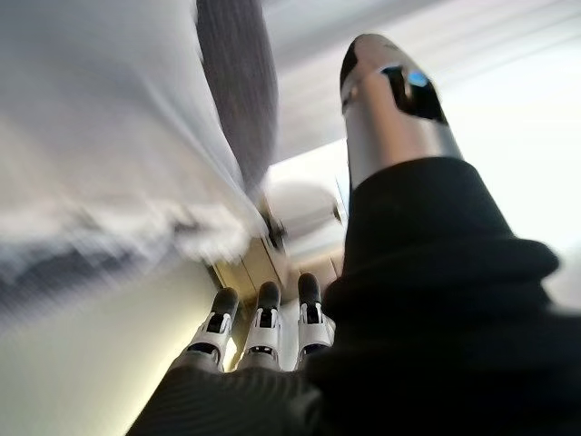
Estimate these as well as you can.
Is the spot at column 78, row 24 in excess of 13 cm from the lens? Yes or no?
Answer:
Yes
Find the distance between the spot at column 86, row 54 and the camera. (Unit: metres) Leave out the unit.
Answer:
0.173
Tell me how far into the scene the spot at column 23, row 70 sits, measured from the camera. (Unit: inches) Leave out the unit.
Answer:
6.3
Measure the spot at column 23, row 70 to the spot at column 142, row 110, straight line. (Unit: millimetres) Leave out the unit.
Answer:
64
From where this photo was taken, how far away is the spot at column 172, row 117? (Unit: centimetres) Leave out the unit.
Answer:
20.2
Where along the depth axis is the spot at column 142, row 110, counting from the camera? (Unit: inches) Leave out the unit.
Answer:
7.4
